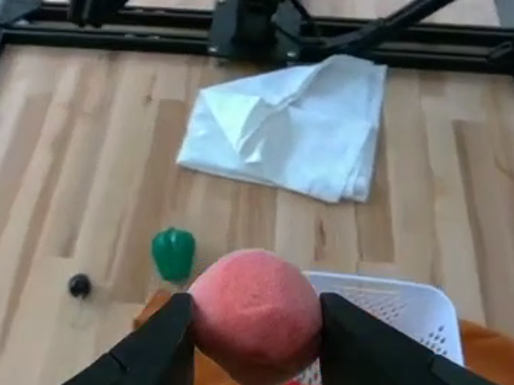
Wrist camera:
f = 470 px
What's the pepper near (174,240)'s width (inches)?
1.7 inches

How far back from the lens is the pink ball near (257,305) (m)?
0.097 metres

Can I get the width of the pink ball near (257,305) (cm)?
3.0 centimetres

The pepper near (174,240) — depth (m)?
0.486 metres

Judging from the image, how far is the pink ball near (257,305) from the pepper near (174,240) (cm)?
39.2 centimetres

